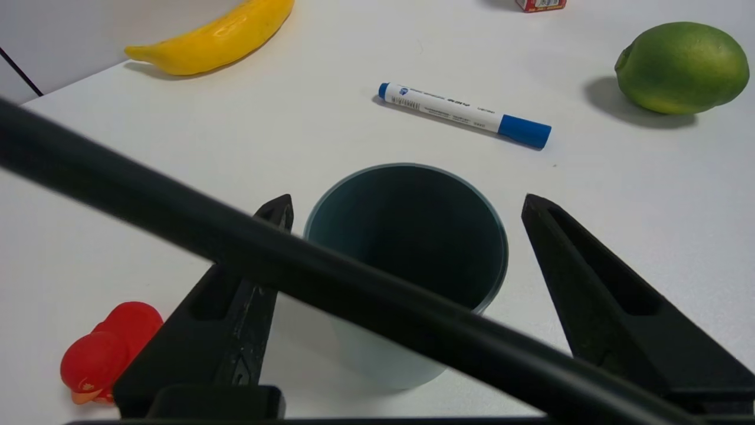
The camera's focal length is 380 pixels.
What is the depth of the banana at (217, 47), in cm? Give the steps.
Physical size ≈ 4.0 cm
Opposite edges: (208, 23), (225, 65)
Apparent size = √((225 - 208)² + (65 - 23)²) = 45 px
Distance = focal length × physical size / apparent size = 380 × 4.0 / 45 = 33.8 cm
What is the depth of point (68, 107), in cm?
34.4
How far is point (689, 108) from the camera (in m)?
0.292
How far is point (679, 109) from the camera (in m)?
0.294
